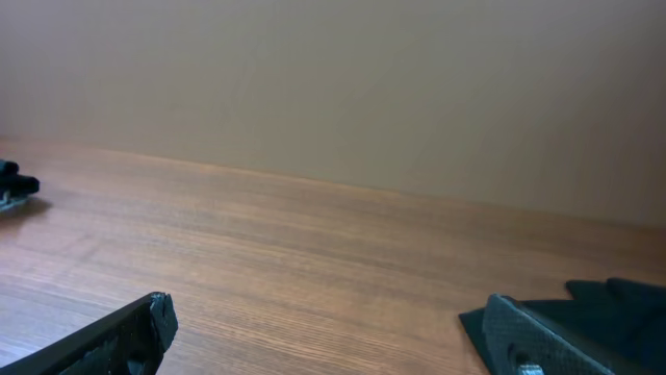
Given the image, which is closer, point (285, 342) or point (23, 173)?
point (285, 342)

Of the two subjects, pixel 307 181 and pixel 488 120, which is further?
pixel 307 181

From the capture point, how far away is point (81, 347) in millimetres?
62

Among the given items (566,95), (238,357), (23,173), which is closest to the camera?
(238,357)

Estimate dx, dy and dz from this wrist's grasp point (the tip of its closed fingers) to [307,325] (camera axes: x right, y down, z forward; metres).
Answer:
(-0.022, 0.102, 0.237)

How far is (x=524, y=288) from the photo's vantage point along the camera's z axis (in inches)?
15.91

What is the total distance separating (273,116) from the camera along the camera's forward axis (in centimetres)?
62.3

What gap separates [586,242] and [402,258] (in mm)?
303

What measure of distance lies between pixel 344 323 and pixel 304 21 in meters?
0.456

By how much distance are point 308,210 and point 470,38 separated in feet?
1.181

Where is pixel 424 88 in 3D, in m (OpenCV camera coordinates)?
(0.152, -0.159, 0.546)

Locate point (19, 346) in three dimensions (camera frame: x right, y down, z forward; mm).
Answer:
(-270, 139, 291)

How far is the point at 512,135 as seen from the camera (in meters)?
0.548

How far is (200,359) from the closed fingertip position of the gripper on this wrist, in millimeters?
253

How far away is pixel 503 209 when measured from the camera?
23.12 inches

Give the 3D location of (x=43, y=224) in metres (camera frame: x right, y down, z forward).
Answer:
(-0.397, 0.053, 0.463)

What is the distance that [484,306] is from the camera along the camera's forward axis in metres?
0.358

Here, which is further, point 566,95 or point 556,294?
point 566,95

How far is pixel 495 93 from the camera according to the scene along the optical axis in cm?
52.6

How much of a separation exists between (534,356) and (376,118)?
531 mm

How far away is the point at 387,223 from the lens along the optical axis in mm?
522

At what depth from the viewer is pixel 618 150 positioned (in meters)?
0.523

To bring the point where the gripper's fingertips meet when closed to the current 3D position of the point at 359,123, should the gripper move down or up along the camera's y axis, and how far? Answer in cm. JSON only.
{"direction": "up", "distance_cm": 14.5}

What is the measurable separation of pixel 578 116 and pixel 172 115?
0.712 meters

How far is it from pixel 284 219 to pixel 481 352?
1.013 feet

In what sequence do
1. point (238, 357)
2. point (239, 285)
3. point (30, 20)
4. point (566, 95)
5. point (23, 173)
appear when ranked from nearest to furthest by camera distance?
point (238, 357) → point (239, 285) → point (566, 95) → point (23, 173) → point (30, 20)

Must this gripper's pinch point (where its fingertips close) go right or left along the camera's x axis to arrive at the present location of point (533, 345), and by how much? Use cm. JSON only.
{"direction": "right", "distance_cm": 4.6}
